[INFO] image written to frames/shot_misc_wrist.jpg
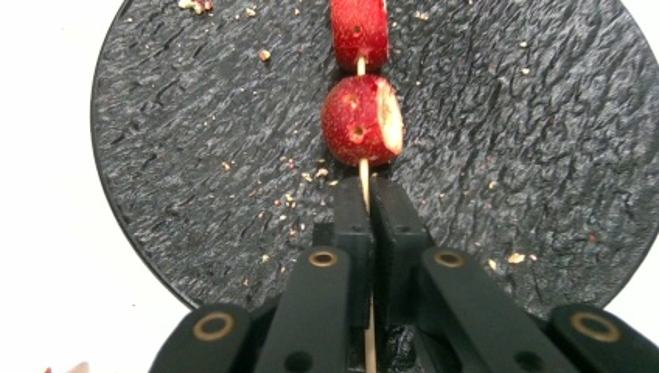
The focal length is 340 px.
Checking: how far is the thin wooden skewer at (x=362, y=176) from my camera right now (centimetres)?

around 9.7 cm

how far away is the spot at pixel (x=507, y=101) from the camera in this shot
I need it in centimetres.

around 13.4 cm

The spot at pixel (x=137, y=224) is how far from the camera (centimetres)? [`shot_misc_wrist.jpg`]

around 10.1 cm

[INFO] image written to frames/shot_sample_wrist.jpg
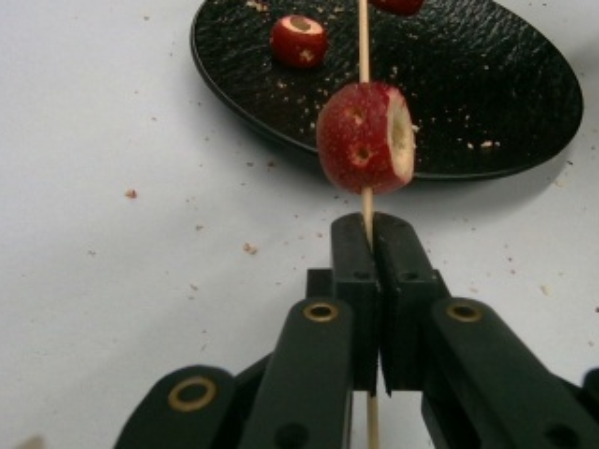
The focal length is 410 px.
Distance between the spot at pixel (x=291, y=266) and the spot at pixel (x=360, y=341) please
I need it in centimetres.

around 7.5 cm

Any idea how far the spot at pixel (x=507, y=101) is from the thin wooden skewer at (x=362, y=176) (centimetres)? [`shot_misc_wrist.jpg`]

around 7.8 cm

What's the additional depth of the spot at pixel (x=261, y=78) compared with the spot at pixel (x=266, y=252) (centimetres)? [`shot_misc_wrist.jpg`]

around 2.9 cm

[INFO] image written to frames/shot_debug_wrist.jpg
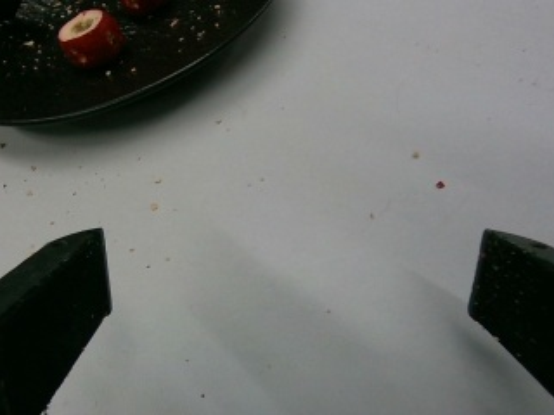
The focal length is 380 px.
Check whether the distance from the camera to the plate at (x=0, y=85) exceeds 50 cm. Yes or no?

no

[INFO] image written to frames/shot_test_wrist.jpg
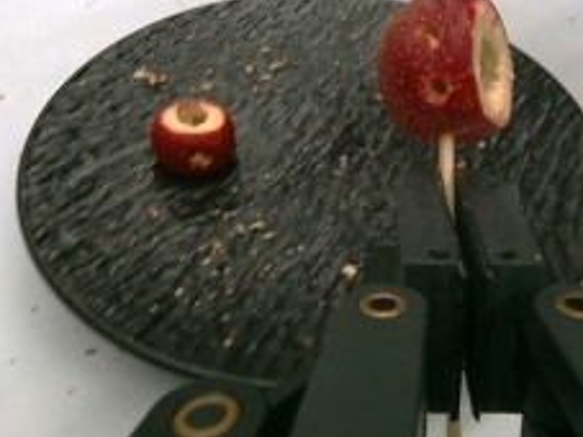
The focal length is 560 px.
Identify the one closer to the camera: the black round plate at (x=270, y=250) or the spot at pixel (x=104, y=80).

the black round plate at (x=270, y=250)

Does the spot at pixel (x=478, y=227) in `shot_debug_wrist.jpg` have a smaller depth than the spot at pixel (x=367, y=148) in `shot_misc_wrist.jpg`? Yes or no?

no

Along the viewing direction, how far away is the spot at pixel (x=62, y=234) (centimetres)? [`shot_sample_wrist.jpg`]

around 15.2 cm

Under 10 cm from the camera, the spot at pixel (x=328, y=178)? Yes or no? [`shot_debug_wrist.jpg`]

no

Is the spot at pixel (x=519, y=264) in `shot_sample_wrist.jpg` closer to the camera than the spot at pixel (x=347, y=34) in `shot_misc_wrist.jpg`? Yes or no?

no

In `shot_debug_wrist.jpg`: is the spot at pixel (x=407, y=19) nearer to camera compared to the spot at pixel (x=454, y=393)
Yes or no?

no

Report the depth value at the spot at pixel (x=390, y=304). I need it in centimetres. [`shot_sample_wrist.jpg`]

around 7.7 cm

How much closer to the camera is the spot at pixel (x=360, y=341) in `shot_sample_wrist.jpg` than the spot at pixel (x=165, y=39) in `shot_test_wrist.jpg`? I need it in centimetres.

17.6 cm

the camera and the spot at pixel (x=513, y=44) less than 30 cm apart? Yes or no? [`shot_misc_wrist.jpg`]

yes

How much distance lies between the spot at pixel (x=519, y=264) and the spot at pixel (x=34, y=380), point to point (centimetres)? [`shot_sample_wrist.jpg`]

around 17.2 cm

